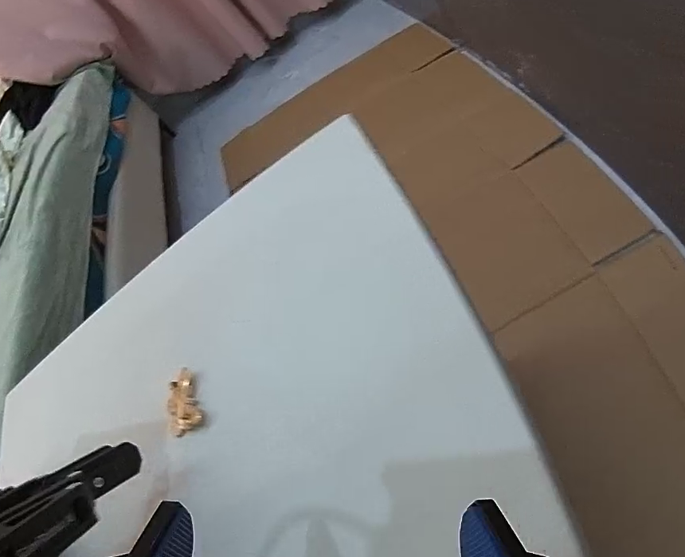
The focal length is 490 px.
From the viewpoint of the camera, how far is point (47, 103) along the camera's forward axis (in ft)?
3.95

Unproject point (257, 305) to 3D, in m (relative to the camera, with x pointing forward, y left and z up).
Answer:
(0.288, 0.050, -0.015)

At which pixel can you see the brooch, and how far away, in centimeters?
(185, 402), 27.5 centimeters

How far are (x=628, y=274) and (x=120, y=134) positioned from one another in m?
1.19

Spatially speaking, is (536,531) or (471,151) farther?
(471,151)

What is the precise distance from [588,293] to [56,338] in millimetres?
739

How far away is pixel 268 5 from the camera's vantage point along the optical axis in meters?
1.46

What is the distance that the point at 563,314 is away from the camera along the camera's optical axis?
645 millimetres

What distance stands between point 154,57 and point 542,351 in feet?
4.83

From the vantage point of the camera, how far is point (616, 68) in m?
0.53

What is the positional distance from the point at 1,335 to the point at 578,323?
78.8cm

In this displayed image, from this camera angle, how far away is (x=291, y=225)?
0.31m

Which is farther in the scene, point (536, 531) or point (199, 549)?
point (199, 549)

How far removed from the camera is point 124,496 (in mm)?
267

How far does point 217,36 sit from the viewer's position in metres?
1.48

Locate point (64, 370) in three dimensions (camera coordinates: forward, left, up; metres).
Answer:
(0.383, 0.248, -0.072)

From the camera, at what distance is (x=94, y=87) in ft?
3.89
